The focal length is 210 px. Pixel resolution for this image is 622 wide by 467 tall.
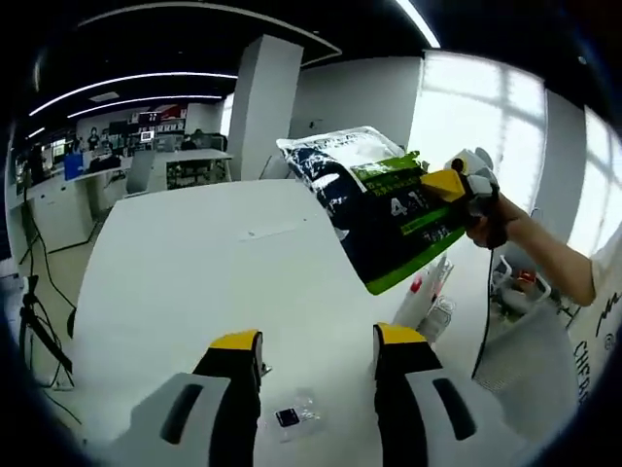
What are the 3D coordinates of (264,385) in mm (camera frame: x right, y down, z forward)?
(-63, 190, 198)

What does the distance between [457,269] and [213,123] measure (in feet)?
20.31

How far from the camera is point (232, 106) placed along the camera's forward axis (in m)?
2.52

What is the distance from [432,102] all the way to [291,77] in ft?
6.61

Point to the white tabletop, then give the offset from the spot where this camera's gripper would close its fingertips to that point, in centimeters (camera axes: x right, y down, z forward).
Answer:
[194,263], offset (-25.7, 1.5, 26.0)

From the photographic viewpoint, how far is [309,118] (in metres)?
3.19

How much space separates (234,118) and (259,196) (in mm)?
2452

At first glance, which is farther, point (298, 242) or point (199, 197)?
point (199, 197)

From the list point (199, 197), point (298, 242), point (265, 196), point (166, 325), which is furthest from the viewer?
point (265, 196)

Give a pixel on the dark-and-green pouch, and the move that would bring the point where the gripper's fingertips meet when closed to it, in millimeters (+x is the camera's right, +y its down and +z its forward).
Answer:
(374, 205), offset (44, -69, 17)

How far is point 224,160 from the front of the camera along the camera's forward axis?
91.91 inches

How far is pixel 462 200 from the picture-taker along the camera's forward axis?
0.17m

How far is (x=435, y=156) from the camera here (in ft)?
6.76

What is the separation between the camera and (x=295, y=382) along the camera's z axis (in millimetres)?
209

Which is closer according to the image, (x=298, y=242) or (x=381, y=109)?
(x=298, y=242)

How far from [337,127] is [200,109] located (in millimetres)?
4234

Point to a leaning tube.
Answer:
[420, 292]

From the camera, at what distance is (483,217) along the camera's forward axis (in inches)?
7.35

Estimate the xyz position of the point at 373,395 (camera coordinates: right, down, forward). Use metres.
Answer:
(0.076, 0.213, 0.199)

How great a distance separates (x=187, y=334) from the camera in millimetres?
234
